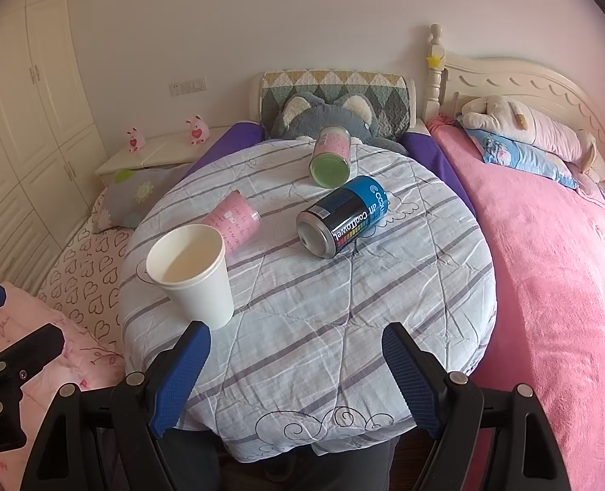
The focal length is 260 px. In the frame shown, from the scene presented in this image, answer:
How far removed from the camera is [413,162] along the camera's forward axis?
477 millimetres

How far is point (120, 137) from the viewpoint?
1441 millimetres

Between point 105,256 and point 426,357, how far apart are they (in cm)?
126.5

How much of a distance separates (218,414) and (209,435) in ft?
0.819

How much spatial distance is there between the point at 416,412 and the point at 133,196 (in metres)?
1.286

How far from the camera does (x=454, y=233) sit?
328mm

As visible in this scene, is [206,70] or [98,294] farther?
[206,70]

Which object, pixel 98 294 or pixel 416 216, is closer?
pixel 416 216

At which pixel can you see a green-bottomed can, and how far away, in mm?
(331, 159), 384 mm

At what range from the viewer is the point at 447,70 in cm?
88.4

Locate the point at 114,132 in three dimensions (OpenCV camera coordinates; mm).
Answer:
(-1338, -838, 1414)

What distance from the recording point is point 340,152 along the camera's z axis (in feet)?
1.271

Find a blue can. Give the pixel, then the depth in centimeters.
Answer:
(343, 216), 28.4 centimeters

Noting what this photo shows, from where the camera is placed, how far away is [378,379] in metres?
0.202

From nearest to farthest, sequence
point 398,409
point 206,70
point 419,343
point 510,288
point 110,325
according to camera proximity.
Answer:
point 398,409
point 419,343
point 510,288
point 110,325
point 206,70

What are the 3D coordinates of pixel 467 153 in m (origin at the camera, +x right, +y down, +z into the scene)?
(0.645, -0.369, 0.841)

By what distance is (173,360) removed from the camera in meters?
0.078

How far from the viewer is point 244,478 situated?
31.5cm

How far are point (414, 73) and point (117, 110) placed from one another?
1.816 meters
